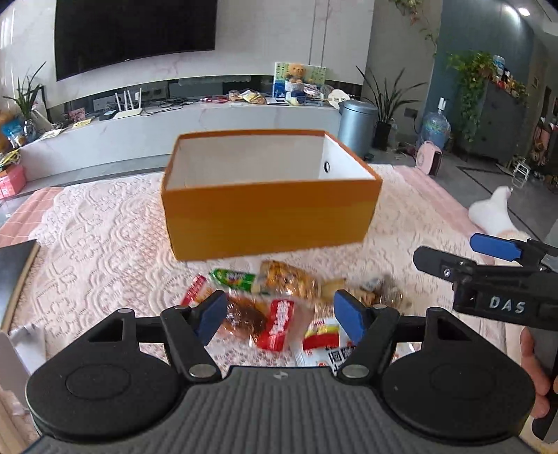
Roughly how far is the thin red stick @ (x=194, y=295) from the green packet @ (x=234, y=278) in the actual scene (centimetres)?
5.4 cm.
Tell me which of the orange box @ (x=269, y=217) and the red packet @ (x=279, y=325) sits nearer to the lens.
The red packet.
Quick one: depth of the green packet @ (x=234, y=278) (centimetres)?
30.8 cm.
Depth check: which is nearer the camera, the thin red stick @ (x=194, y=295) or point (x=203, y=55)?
The thin red stick @ (x=194, y=295).
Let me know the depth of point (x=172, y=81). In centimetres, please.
151.0 cm.
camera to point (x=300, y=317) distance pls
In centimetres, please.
28.4 cm.
